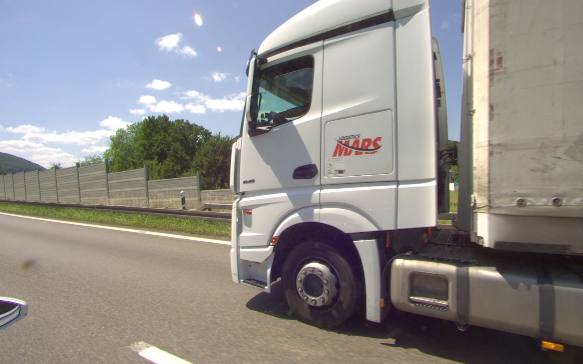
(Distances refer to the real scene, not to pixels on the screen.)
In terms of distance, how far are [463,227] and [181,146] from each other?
200ft

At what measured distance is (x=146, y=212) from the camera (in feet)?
39.6

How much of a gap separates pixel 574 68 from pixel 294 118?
2.38m

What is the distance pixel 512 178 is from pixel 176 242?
8105 mm

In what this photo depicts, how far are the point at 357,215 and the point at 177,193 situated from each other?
12.9 meters

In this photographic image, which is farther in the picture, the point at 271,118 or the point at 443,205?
the point at 271,118

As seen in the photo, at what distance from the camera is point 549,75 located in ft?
7.27

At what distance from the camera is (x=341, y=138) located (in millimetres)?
3061

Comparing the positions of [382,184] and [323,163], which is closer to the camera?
[382,184]

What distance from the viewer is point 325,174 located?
10.4 ft

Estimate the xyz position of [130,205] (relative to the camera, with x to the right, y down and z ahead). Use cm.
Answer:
(-727, 78, 1346)

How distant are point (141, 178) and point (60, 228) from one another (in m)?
4.93

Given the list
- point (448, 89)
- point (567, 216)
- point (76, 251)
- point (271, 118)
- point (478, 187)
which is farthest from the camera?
point (76, 251)

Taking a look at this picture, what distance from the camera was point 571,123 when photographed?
7.10 feet

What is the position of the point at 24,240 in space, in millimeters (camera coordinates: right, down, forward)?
(-8106, 1531, 9044)

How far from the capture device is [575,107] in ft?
7.05

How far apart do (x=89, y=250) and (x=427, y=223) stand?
7991 millimetres

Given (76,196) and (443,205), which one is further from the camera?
(76,196)

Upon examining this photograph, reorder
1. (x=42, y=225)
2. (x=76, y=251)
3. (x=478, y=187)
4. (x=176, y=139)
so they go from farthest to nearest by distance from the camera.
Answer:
(x=176, y=139)
(x=42, y=225)
(x=76, y=251)
(x=478, y=187)

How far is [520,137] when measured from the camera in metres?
2.30

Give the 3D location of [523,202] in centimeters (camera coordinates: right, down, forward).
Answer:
(177, 11, 227)

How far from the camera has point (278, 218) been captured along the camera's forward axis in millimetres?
3456

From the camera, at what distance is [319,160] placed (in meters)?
3.20
